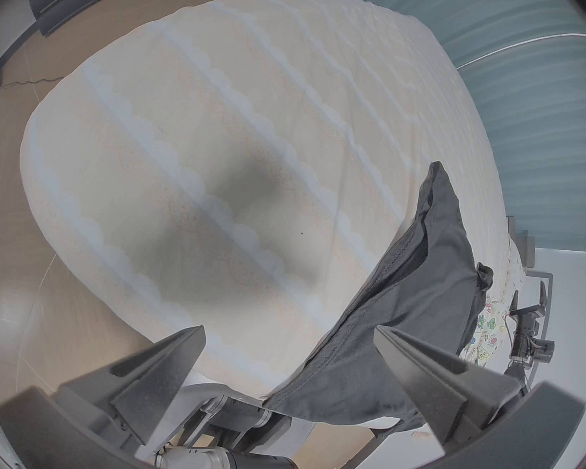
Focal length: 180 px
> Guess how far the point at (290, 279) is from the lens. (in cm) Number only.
14.8
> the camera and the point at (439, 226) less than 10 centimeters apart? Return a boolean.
False
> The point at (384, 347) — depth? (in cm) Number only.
7.8
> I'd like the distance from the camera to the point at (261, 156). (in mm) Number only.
138
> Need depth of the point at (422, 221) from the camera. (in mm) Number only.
217
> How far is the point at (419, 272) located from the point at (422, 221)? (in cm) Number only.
6.9
